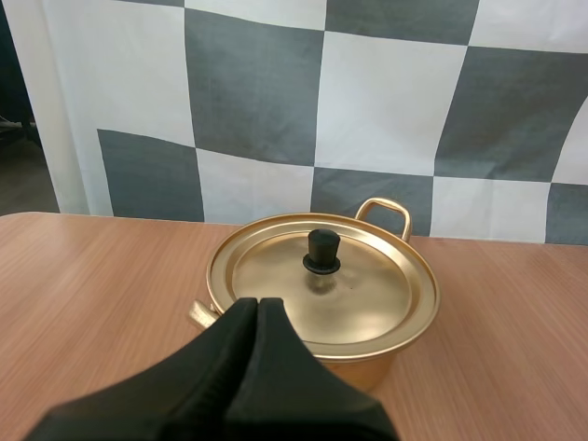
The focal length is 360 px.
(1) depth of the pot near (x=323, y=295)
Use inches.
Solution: About 9.6 inches from the camera.
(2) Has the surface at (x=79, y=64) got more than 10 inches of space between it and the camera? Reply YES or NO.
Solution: YES.
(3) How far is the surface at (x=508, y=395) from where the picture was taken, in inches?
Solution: About 10.5 inches.
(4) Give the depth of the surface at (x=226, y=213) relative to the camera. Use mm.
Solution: I'd estimate 511 millimeters.
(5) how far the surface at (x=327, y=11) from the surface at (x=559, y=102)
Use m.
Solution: The distance is about 0.288 meters.
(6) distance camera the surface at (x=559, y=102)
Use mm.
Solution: 413 millimeters.
